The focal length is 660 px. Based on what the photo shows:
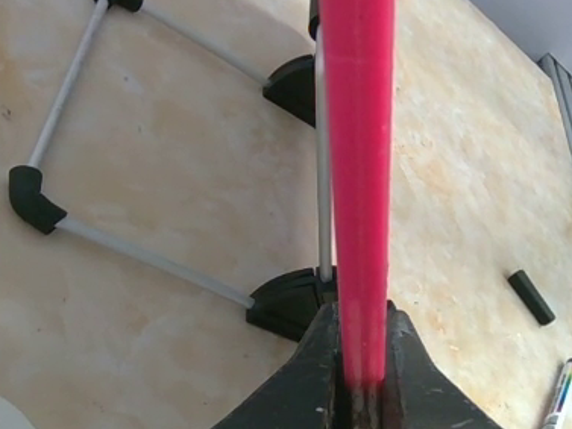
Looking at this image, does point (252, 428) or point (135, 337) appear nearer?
point (252, 428)

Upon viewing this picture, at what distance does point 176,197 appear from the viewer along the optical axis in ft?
0.96

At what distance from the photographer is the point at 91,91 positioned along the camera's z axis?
0.30 m

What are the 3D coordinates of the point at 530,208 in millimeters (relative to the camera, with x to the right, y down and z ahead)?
(207, -5, 534)

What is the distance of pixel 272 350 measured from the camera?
0.28 meters

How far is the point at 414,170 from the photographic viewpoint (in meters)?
0.44

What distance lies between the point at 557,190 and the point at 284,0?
318mm

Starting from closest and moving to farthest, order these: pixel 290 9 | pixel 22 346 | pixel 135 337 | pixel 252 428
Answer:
pixel 252 428, pixel 22 346, pixel 135 337, pixel 290 9

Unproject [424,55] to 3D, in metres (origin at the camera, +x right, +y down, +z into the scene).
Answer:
(0.122, -0.140, 0.571)

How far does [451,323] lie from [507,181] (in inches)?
8.32

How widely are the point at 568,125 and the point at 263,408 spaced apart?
2.419 ft

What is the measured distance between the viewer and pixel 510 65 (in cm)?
72.1

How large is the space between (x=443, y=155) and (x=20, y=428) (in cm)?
36.3

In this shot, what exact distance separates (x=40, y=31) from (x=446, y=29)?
1.476 ft

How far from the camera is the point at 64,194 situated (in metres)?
0.26

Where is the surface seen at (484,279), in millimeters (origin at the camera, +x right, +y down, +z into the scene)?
(131, 43, 419)

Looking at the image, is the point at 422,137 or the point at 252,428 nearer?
the point at 252,428

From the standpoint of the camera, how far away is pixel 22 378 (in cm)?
20.8

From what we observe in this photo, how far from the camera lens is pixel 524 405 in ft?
1.20

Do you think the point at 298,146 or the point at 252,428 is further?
the point at 298,146

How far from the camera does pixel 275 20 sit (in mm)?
438

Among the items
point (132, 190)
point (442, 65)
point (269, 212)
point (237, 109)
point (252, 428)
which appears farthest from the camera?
point (442, 65)

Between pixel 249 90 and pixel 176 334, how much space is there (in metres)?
0.17
